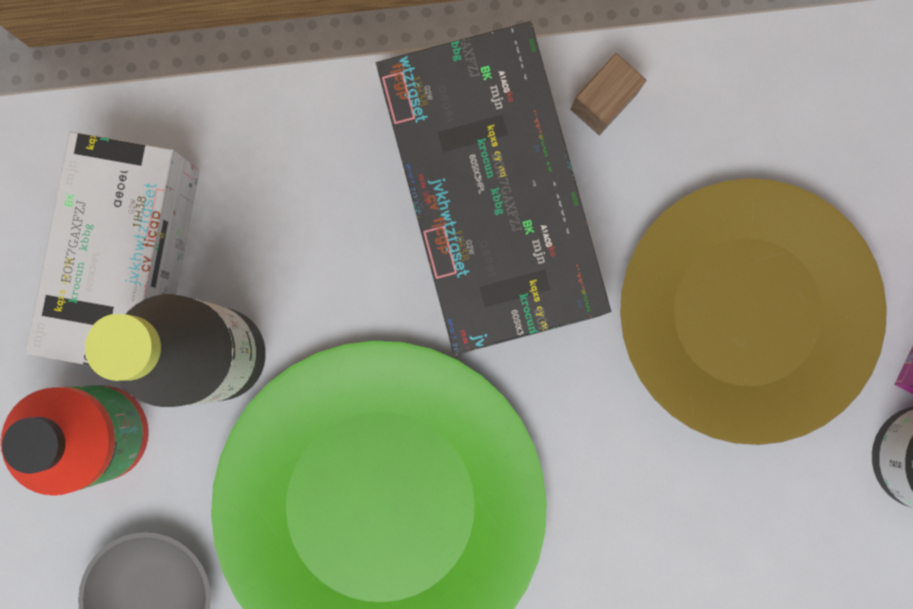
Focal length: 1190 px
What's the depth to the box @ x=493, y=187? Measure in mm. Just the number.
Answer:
706
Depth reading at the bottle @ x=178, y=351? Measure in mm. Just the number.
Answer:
586
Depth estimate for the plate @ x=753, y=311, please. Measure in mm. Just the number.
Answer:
765
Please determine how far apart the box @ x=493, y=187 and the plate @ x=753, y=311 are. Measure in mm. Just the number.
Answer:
194
